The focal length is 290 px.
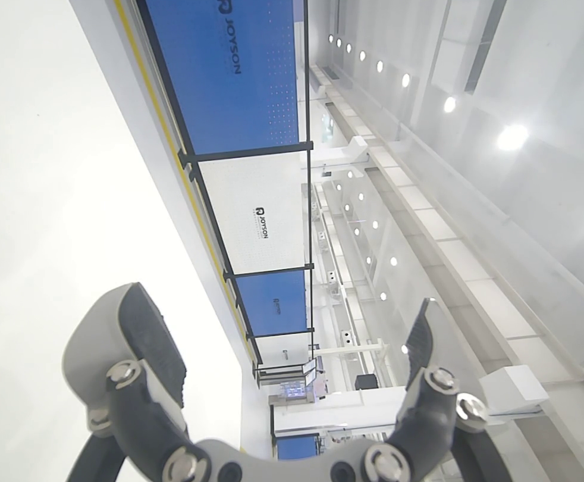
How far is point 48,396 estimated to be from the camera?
0.20 m

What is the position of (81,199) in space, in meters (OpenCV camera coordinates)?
(-0.229, -0.043, 0.297)

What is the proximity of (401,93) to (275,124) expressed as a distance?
4.92m

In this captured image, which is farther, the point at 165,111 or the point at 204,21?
the point at 165,111

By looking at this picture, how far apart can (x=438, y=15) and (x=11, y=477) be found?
652.1 cm

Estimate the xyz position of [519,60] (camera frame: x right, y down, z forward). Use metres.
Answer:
(2.776, -2.171, 3.672)

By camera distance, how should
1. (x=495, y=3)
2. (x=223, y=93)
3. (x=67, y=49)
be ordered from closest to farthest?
(x=67, y=49) < (x=223, y=93) < (x=495, y=3)

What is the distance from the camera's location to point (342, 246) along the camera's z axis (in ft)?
22.98

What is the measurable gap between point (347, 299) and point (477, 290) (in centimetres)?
258.9

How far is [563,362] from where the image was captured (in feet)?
10.37

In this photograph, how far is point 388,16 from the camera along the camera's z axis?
247.03 inches

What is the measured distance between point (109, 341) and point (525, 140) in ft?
15.73

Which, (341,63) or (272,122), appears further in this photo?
(341,63)

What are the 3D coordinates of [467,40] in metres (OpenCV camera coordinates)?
(2.514, -2.846, 4.390)

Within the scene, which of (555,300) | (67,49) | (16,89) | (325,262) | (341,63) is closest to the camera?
(16,89)

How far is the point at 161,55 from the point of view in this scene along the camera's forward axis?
1.94 metres

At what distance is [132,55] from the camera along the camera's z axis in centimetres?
174.8

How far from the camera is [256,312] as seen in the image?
3388 millimetres

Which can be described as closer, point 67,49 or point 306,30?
point 67,49

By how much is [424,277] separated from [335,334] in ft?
6.84

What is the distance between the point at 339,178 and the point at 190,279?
723.8 centimetres

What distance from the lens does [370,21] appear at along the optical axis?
6.97 meters

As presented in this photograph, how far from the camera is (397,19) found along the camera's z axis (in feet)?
19.65
